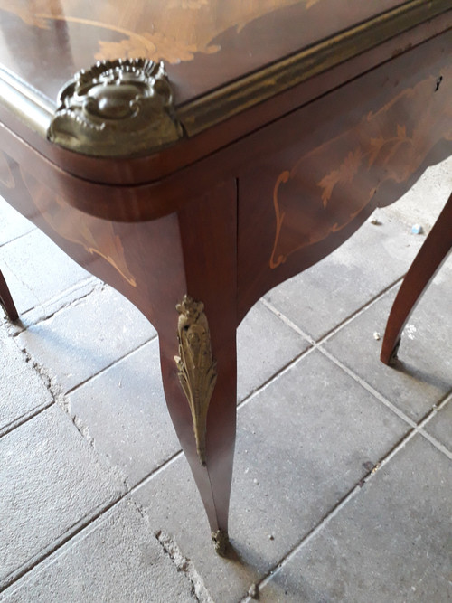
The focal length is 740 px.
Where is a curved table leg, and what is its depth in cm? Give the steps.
Location: (196, 335)
Opposite edges: (185, 208), (221, 552)
Span in the image = √((221 − 185)² + (552 − 208)²) = 346 px
Actual span ≈ 56.0 cm
Distance from the camera = focal length × actual span ÷ span in the image = 740 × 56.0 ÷ 346 = 119.8 cm
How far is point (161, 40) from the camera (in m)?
1.102
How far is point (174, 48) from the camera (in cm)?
108.0
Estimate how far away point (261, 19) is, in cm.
113.8
